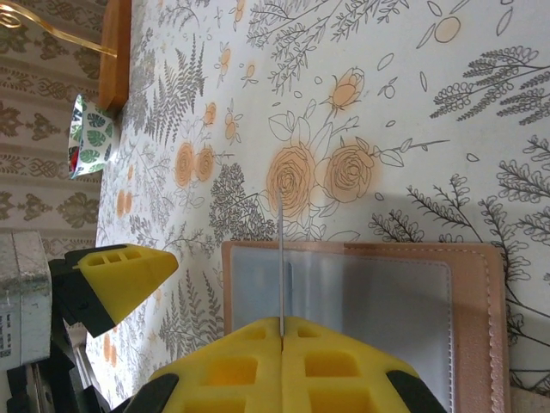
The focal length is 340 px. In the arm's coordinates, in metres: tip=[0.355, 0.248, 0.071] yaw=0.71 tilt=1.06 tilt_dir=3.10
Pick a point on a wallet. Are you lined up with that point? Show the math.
Wallet: at (424, 303)
Where the gripper would land if lowered straight down: (394, 316)
Error right in the image ~ 0.013 m
Error up in the image ~ 0.005 m
Image right, in the arm's axes = (cos(yaw), sin(yaw)) = (cos(0.71), sin(0.71)) = (0.758, 0.652)
Image up, in the arm's axes = (-sin(yaw), cos(yaw)) = (-0.652, 0.758)
Move = error right * image right + error up * image up = 0.013 * (0.758, 0.652) + 0.005 * (-0.652, 0.758) = (0.007, 0.012) m
Goal = tip + move = (0.355, 0.248) + (0.007, 0.012) = (0.362, 0.260) m
Length of the move = sqrt(0.007**2 + 0.012**2) = 0.014 m
Lined up (within 0.02 m)? 0.014 < 0.02, so yes
